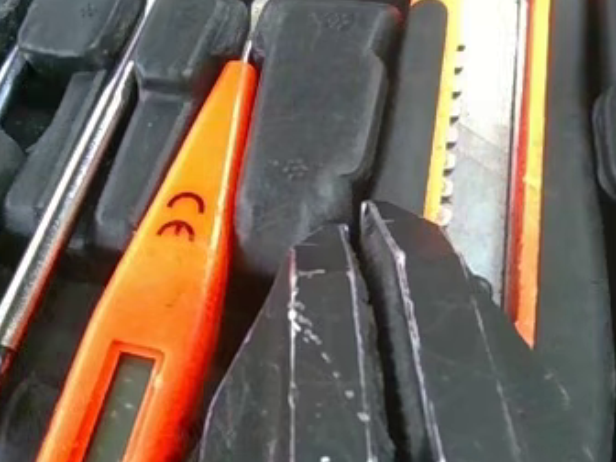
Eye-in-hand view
[request] Please give distance of the surface at (43, 90) from the surface at (384, 22). Roughly is fine.
[reply] Approximately 6 centimetres.
[request] How distant is the surface at (574, 17) from the surface at (50, 195)? Roughly is fine.
[reply] Approximately 9 centimetres.
[request] distance the surface at (523, 213) and the surface at (605, 74)
Roughly is fine.
[reply] Approximately 3 centimetres.
[request] Camera distance of the surface at (43, 90)? Roughly is fine.
[reply] Approximately 13 centimetres.
[request] Could you estimate how far the surface at (376, 6) is from the camera? Roughly is fine.
[reply] Approximately 12 centimetres.
[request] Could you estimate how far the surface at (523, 213) is from the camera? Roughly is fine.
[reply] Approximately 10 centimetres.
[request] Range to the surface at (605, 74)? Roughly is fine.
[reply] Approximately 11 centimetres.
